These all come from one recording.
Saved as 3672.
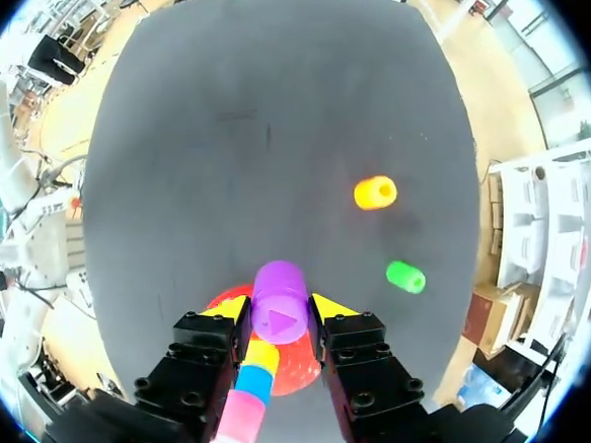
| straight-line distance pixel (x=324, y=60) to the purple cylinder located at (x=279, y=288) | 0.298 m |
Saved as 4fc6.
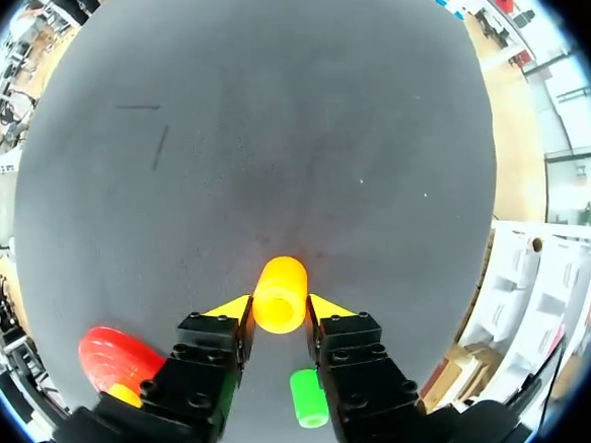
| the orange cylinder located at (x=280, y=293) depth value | 0.089 m |
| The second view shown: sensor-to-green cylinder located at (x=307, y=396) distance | 0.124 m |
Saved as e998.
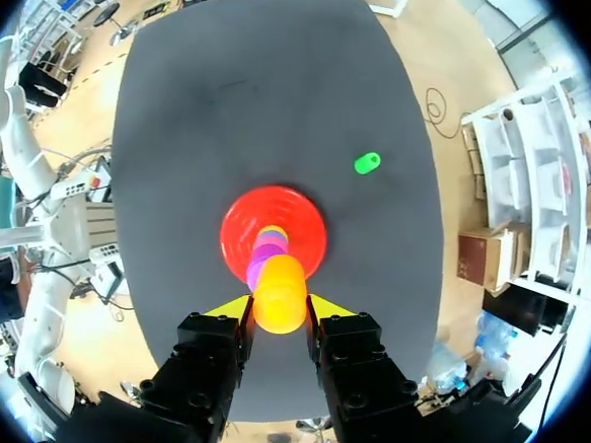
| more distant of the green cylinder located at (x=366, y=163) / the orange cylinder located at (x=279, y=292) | The green cylinder |
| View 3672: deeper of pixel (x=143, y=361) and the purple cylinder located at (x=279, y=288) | Pixel (x=143, y=361) |
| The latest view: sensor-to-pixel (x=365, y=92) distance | 0.346 m |
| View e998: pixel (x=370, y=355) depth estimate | 0.066 m |
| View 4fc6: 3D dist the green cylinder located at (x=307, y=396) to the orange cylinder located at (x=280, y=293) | 0.111 m |
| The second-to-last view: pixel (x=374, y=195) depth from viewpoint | 0.148 m |
